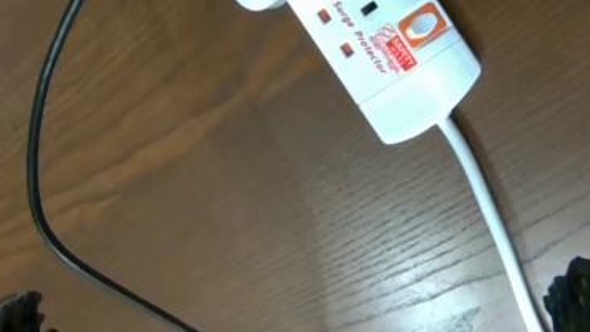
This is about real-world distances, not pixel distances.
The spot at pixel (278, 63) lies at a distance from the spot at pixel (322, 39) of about 0.04 m.
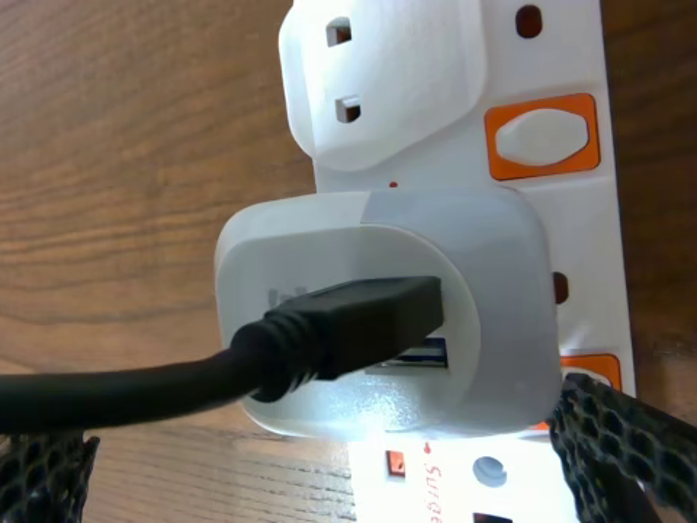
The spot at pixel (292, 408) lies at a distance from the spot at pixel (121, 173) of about 0.14 m.
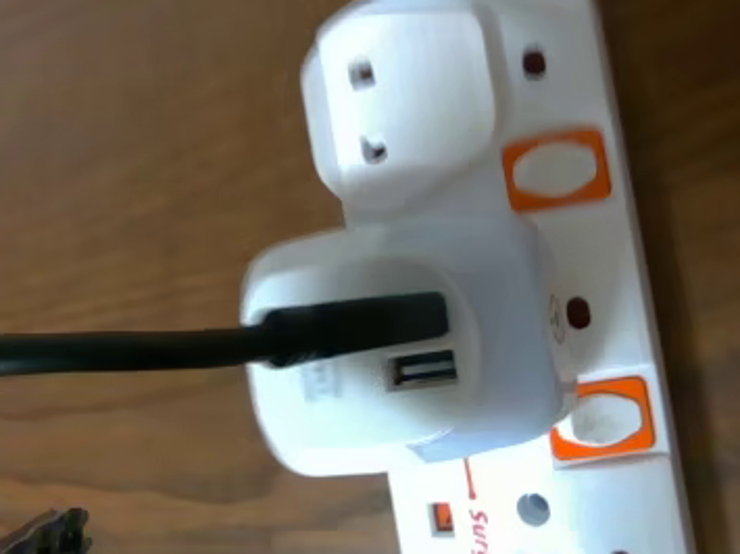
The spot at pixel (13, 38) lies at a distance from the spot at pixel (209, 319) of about 0.14 m.
